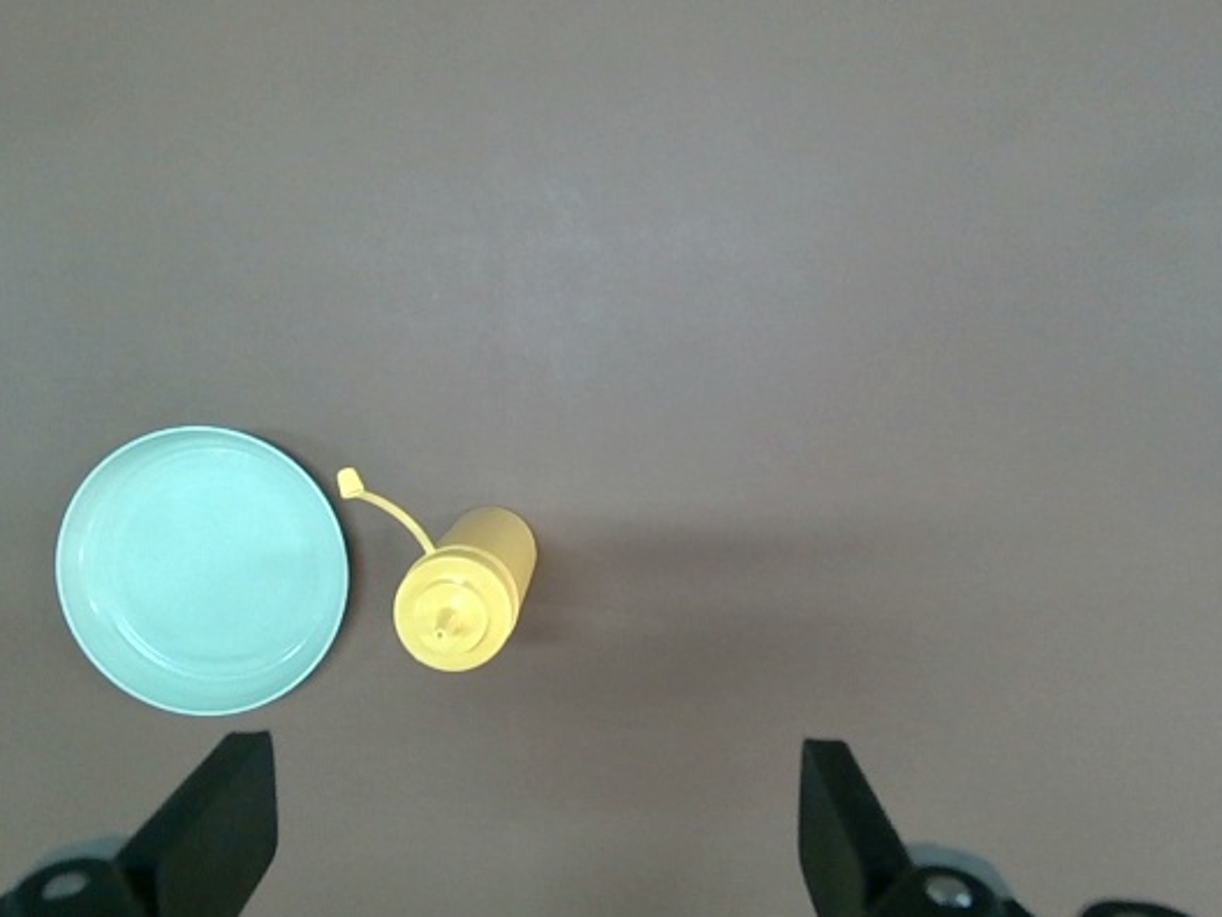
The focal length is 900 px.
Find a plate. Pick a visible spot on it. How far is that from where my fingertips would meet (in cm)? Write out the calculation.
Where the fingertips would meet: at (546, 760), depth: about 16.4 cm
Plate: at (200, 559), depth: about 61.7 cm
Ahead = object depth - fingertip depth = 61.7 - 16.4 = 45.3 cm
Right of the fingertips: about -26.9 cm
Down from the fingertips: about 2.6 cm
Total distance = sqrt(ahead^2 + right^2 + down^2) = sqrt(45.3^2 + (-26.9)^2 + 2.6^2) = 52.7 cm
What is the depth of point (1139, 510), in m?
0.621
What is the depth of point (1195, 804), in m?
0.635
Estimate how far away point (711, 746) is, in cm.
63.3
